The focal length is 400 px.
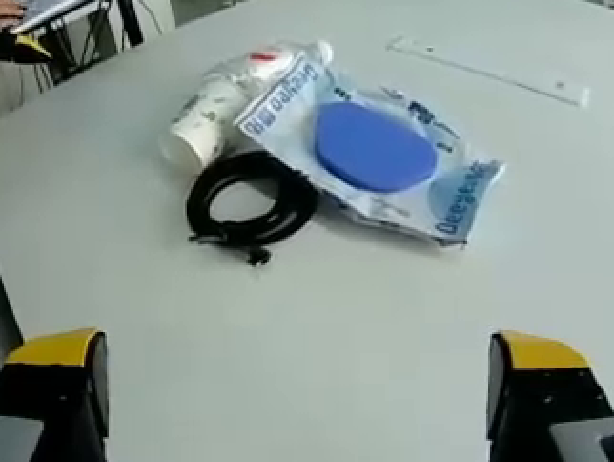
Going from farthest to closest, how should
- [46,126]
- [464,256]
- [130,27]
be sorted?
[130,27], [46,126], [464,256]

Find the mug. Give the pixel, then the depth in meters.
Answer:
(206,117), 0.350 meters

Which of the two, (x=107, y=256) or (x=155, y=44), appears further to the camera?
(x=155, y=44)

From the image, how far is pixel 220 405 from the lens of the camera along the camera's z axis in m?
0.222

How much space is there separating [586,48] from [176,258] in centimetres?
68.4

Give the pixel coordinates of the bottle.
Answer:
[271, 67]

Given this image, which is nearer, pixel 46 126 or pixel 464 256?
pixel 464 256

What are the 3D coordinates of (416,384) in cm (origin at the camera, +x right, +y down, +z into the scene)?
(6.4, 9.3, 22.0)

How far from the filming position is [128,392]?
0.228 m

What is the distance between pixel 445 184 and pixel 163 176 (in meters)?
0.265

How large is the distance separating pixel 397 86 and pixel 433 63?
0.294 feet

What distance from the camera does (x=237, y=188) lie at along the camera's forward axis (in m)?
0.359

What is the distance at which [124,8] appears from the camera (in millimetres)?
727

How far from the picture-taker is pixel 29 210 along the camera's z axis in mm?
361

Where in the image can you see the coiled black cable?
[252, 201]

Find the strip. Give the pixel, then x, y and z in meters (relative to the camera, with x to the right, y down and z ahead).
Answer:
[489,71], at (0.248, -0.202, 0.468)

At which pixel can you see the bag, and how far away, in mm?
(458, 203), 288 mm

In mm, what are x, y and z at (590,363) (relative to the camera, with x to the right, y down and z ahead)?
(181, 95, 203)

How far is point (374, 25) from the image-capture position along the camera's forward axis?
0.616m

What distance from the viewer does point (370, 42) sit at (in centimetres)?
56.0

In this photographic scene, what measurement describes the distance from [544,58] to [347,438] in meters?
0.566

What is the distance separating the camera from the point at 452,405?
20.7cm
